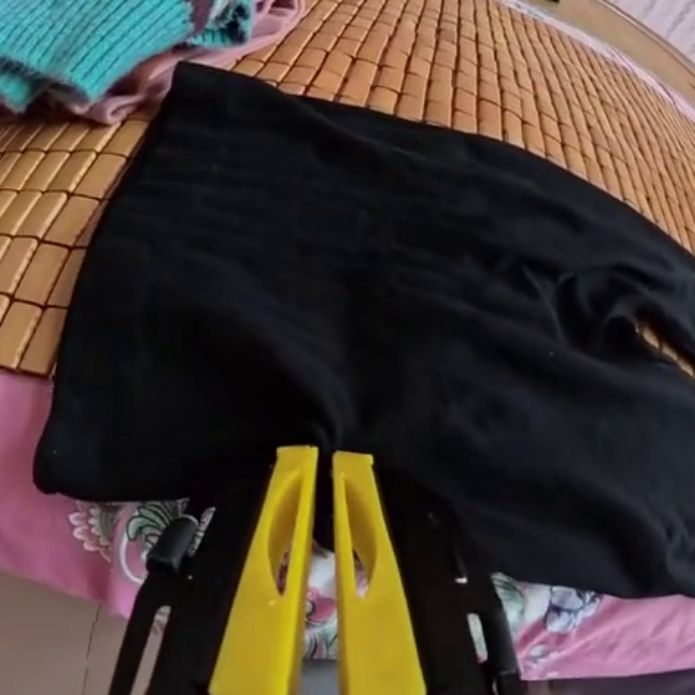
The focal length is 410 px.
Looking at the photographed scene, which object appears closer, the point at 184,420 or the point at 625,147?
the point at 184,420

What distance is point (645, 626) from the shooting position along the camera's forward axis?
0.733 ft

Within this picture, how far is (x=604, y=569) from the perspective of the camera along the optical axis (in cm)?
21.2

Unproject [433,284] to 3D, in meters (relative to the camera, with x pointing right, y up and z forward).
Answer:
(0.056, 0.042, 0.273)

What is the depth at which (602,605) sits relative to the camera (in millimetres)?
221

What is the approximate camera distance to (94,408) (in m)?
0.20

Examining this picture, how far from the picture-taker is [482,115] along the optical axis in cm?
41.6

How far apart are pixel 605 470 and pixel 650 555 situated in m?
0.07

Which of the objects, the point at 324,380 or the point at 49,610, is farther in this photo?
the point at 49,610

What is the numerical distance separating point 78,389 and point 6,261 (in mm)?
134

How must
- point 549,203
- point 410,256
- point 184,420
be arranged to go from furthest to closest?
point 549,203
point 410,256
point 184,420

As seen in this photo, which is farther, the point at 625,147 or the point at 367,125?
the point at 625,147

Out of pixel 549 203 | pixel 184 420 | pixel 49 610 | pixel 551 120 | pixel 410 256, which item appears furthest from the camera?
pixel 49 610

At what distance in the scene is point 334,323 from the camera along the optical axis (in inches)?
9.86

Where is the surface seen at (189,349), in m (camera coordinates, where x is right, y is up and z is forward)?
(-0.087, 0.001, 0.221)

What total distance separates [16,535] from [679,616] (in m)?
0.50

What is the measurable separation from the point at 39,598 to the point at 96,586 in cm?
72.1

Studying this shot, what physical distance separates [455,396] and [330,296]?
9.6 centimetres

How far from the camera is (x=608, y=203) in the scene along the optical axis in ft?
1.25

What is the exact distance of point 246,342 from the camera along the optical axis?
0.22 metres

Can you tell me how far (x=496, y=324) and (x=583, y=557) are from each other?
0.16 meters

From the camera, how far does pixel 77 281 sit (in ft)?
0.76

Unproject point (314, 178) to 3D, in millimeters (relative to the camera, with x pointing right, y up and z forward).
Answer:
(-22, 123, 293)
